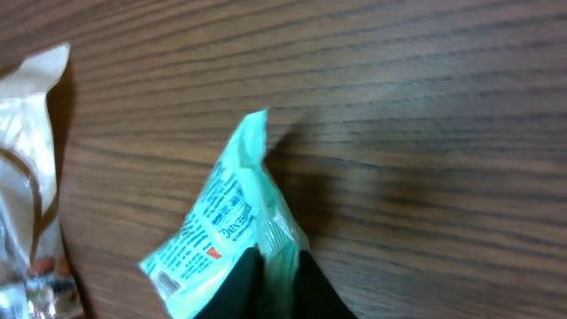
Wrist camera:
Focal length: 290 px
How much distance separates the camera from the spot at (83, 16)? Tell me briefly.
Its depth is about 18.6 centimetres.
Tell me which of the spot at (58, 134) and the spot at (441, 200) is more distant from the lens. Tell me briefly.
The spot at (58, 134) sits farther back.
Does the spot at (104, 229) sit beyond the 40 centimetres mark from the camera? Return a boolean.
False
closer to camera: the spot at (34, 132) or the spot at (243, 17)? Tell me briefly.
the spot at (243, 17)
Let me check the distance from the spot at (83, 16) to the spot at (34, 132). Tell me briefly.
Somewhere around 8.1 centimetres.
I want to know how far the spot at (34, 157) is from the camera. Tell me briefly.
I'd estimate 18.5 centimetres.
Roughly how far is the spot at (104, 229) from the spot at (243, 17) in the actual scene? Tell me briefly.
15.8 centimetres or so.
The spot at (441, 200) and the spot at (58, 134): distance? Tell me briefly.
Roughly 23.9 centimetres.
